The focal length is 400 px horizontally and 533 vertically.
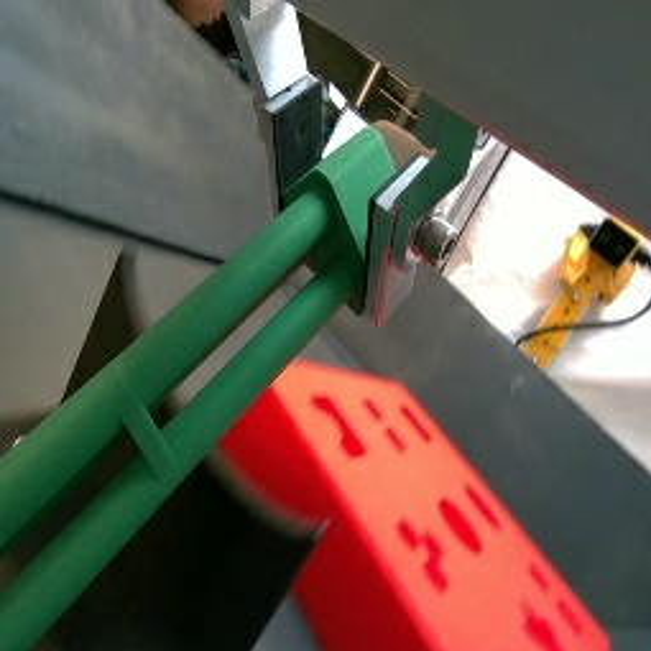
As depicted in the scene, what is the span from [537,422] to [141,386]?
499mm

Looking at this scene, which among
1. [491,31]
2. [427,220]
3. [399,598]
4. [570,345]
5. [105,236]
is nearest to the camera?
[491,31]

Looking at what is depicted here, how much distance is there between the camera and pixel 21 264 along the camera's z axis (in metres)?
0.244

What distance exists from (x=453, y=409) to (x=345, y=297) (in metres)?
0.424

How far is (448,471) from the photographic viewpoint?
0.335m

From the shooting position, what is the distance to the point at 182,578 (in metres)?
0.145

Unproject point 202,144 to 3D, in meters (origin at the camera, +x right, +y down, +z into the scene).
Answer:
(-0.144, -0.160, 0.465)

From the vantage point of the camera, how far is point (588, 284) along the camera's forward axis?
52.3 cm

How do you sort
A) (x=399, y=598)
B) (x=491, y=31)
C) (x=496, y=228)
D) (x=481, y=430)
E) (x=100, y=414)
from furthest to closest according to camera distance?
(x=496, y=228) > (x=481, y=430) > (x=399, y=598) > (x=100, y=414) > (x=491, y=31)

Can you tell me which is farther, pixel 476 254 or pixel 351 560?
pixel 476 254

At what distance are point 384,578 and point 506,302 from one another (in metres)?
0.489

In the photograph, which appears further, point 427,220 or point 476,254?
point 476,254

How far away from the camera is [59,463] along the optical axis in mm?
87

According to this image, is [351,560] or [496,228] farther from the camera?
[496,228]

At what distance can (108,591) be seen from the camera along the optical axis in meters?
0.143

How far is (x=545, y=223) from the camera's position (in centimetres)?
58.6

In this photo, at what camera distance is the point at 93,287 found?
0.908 ft

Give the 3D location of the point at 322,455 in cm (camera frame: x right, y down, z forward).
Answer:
(-0.1, 5.3, 21.4)

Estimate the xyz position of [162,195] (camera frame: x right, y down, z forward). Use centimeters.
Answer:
(-16.6, -9.9, 40.1)

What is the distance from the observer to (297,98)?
0.423ft

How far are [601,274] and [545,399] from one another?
15.0 cm

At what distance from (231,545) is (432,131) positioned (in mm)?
119

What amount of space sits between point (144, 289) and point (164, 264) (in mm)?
61
